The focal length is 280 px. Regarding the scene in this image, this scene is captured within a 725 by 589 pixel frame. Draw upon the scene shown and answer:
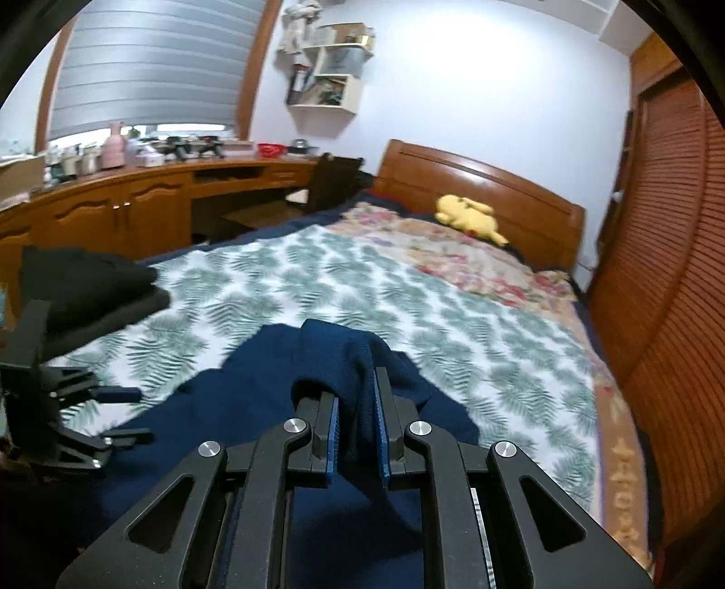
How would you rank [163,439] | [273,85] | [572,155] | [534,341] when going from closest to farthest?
1. [163,439]
2. [534,341]
3. [572,155]
4. [273,85]

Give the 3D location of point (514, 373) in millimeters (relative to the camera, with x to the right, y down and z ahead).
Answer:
(368, 167, 552)

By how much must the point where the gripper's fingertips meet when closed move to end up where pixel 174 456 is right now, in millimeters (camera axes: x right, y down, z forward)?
(-230, 162, 128)

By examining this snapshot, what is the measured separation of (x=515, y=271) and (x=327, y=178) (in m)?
1.061

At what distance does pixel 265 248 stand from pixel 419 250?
27.65 inches

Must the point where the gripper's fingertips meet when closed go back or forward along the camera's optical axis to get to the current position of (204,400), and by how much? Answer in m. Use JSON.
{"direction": "forward", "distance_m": 0.205}

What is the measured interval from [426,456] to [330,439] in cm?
2.9

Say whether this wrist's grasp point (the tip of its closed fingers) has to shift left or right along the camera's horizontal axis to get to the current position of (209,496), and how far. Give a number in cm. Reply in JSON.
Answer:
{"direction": "left", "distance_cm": 3.7}

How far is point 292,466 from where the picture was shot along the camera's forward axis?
6.7 cm

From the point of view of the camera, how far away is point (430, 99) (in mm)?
1501

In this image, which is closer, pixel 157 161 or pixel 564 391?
pixel 564 391

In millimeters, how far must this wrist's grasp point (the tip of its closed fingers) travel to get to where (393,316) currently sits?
570

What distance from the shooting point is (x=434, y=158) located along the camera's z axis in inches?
63.95

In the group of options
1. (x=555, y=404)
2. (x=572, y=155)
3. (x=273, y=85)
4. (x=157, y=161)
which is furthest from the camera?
(x=273, y=85)

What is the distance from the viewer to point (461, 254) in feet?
4.248

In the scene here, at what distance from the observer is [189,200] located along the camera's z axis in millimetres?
1102

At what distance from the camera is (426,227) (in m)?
1.456

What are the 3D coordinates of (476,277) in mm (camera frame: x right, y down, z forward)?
(514, -98, 1104)

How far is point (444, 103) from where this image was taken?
147.1 centimetres

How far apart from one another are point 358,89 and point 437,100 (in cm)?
58.0

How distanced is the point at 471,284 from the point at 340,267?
0.527m

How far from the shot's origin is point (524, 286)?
44.55 inches

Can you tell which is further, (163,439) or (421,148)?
(421,148)

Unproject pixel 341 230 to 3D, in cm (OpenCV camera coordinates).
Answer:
(-5.8, -31.6, 122.8)

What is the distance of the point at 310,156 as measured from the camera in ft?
6.545

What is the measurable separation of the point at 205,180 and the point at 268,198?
537mm
